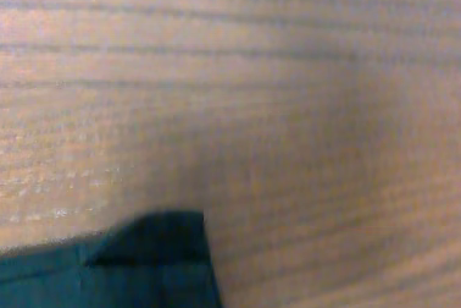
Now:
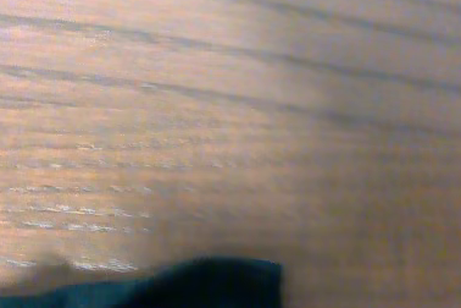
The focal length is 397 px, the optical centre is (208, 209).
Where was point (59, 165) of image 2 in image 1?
[3, 151]
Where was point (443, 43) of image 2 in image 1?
[264, 23]
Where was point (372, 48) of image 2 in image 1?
[215, 33]
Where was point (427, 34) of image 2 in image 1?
[253, 18]
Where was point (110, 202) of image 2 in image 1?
[44, 171]
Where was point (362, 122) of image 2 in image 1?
[213, 88]
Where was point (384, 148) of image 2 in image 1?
[230, 103]
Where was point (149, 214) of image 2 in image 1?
[73, 174]
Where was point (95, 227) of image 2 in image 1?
[37, 190]
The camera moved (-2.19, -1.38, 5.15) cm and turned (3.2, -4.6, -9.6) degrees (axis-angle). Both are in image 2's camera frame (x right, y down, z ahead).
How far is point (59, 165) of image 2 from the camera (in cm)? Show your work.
Same point in image 1: (3, 151)
Lens distortion: small
Corrected for the turn = (3, 151) rotated by (-3.2, 4.6, 9.6) degrees = (53, 146)
Shift in y = 146 - 165 = -19 px
Pixels from centre = 146 - 209 = -63 px
Depth = (focal length · move down - pixels from centre · move ahead) / shift = (397 · (-1.38) - (-63) · 5.15) / (-19) = (-547.86 - (-324.45)) / (-19) = -223.41 / (-19) = 11.8 cm
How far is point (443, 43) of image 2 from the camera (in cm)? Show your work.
Same point in image 1: (264, 23)
Lens distortion: small
Corrected for the turn = (264, 23) rotated by (-3.2, 4.6, 9.6) degrees = (324, 61)
Shift in x = 324 - 443 = -119 px
Pixels from centre = 324 - 208 = 116 px
Depth = (focal length · move right - pixels from centre · move ahead) / shift = (397 · (-2.19) - 116 · 5.15) / (-119) = (-869.43 - 597.4) / (-119) = -1466.83 / (-119) = 12.3 cm
